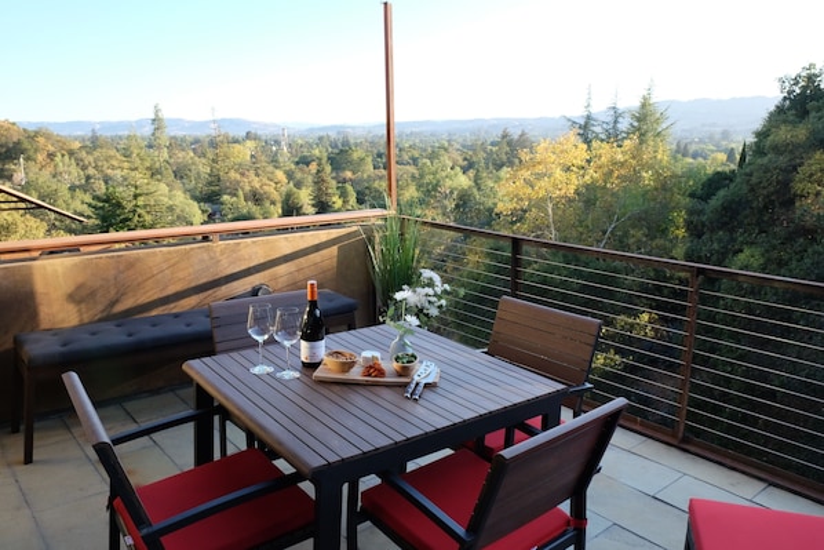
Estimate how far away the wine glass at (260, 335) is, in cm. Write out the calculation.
Opposite edges: (259, 303), (260, 375)
Actual span: about 25.5 cm
Span in pixels = sqrt((260 - 259)^2 + (375 - 303)^2) = 72 px
Focal length: about 620 px
Depth = focal length * actual span / span in pixels = 620 * 25.5 / 72 = 219.6 cm
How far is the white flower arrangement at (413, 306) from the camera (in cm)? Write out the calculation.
Opposite edges: (387, 324), (440, 276)
Actual span: about 26.7 cm
Span in pixels = sqrt((440 - 387)^2 + (324 - 276)^2) = 72 px
Depth = focal length * actual span / span in pixels = 620 * 26.7 / 72 = 229.9 cm
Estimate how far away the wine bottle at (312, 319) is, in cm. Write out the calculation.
Opposite edges: (312, 279), (312, 368)
Actual span: about 31.1 cm
Span in pixels = 368 - 279 = 89 px
Depth = focal length * actual span / span in pixels = 620 * 31.1 / 89 = 216.7 cm
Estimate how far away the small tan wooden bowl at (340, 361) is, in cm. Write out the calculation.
Opposite edges: (323, 361), (357, 361)
Actual span: about 11.4 cm
Span in pixels = 357 - 323 = 34 px
Depth = focal length * actual span / span in pixels = 620 * 11.4 / 34 = 207.9 cm
